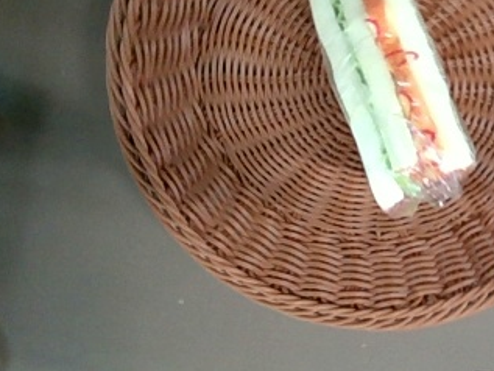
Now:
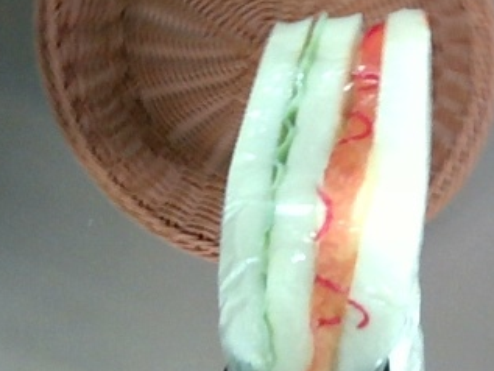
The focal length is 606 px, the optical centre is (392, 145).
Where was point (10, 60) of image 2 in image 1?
[74, 133]
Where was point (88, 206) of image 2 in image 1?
[177, 283]
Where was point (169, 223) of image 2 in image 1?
[281, 291]
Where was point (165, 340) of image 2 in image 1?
out of view
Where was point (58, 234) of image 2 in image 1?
[147, 319]
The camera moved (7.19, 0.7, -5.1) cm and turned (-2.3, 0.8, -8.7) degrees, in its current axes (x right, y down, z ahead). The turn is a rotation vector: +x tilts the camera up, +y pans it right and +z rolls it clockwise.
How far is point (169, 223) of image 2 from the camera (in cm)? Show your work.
Match in image 1: (281, 291)
Lens distortion: small
Without the rotation = (281, 291) rotated by (2.3, -0.8, 8.7) degrees = (254, 247)
Shift in x = 254 − 169 = 85 px
Pixels from centre = 254 − 392 = -138 px
Depth = (focal length × move right − pixels from centre × move ahead) ÷ shift = (606 × 7.19 − (-138) × (-5.1)) ÷ 85 = (4357.14 − 703.8) ÷ 85 = 3653.34 ÷ 85 = 43.0 cm
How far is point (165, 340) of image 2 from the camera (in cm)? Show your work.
Match in image 1: out of view, so can't triangulate
Estimated depth ≈ 51.8 cm
